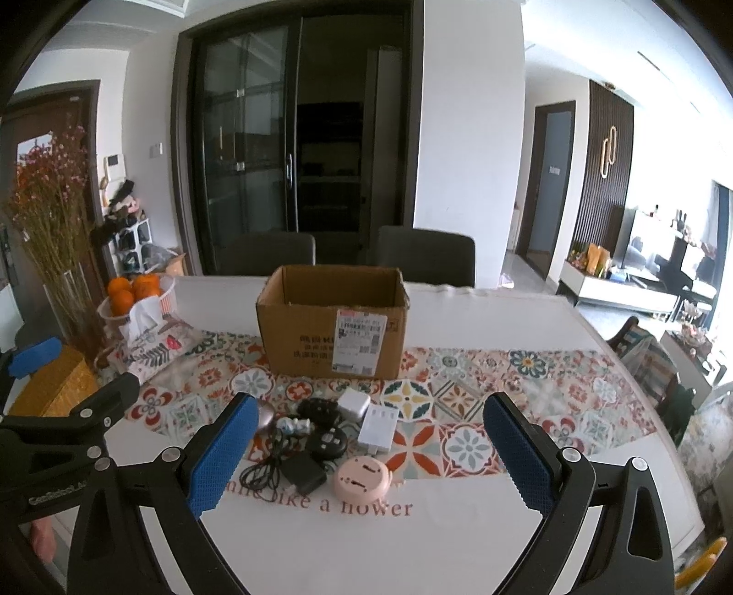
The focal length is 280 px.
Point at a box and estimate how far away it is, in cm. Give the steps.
Pixel: (332, 321)
Edges: (257, 319), (406, 324)
Size in pixels = sqrt((406 - 257)^2 + (324 - 319)^2) = 149 px
Actual size ≈ 23.8 cm
Depth = focal length * actual size / size in pixels = 280 * 23.8 / 149 = 44.7 cm
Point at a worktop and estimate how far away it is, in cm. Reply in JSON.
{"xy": [481, 316], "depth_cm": 70.8}
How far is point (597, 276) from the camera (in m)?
2.053
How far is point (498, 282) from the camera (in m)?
1.760
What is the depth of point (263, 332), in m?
0.448
